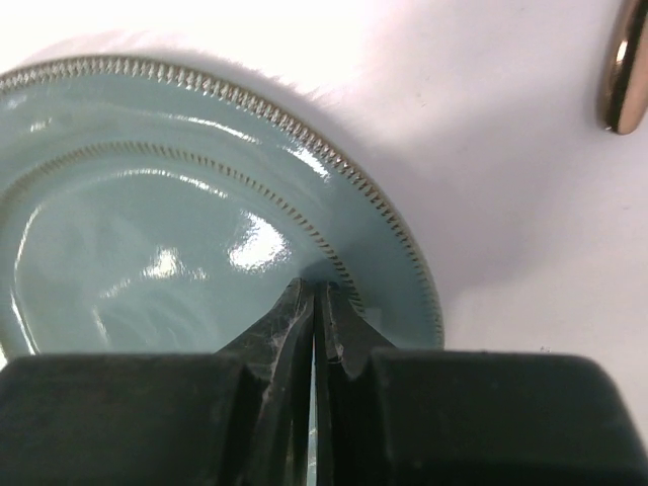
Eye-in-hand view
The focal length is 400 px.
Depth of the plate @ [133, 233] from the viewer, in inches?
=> ~6.0 inches
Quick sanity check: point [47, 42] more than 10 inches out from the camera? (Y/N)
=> N
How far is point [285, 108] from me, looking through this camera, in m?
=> ~0.129 meters
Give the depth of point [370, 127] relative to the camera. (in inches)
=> ~5.4 inches
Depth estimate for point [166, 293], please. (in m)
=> ~0.161 meters
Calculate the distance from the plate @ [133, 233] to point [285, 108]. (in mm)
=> ~76 millimeters
